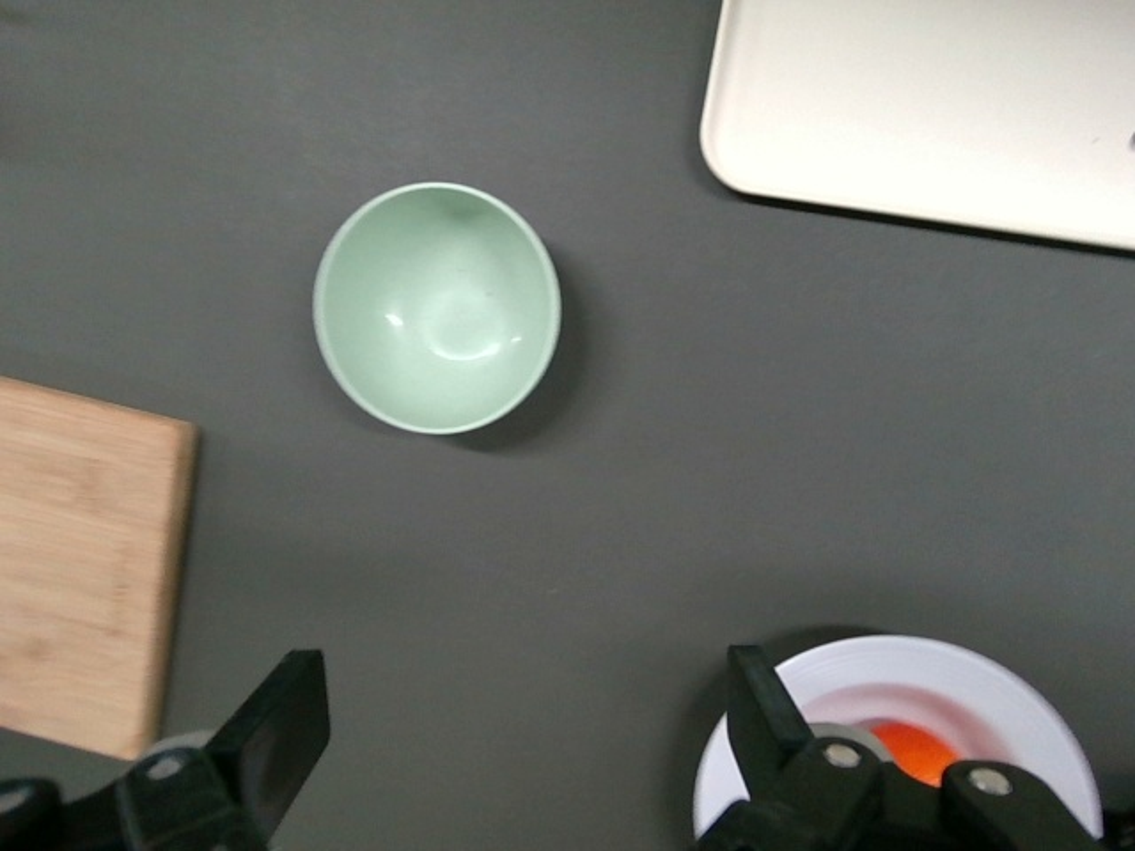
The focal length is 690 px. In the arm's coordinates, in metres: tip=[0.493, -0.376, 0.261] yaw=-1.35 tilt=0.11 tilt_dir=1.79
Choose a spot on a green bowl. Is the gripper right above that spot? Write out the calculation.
Green bowl: at (435, 282)
Where the gripper would land: (602, 495)
Offset right in the image ≈ -0.097 m
Offset up in the image ≈ 0.133 m
Image right, in the arm's axes = (cos(yaw), sin(yaw)) = (cos(-1.35), sin(-1.35)) = (0.219, -0.976)
Image up, in the arm's axes = (-sin(yaw), cos(yaw)) = (0.976, 0.219)
Move = offset right · image right + offset up · image up = -0.097 · (0.219, -0.976) + 0.133 · (0.976, 0.219) = (0.109, 0.124) m
Target = tip + move = (0.493, -0.376) + (0.109, 0.124) = (0.602, -0.252) m
Distance to move = √(0.109² + 0.124²) = 0.165 m
Lined up (within 0.02 m)? 0.165 ≥ 0.02, so no
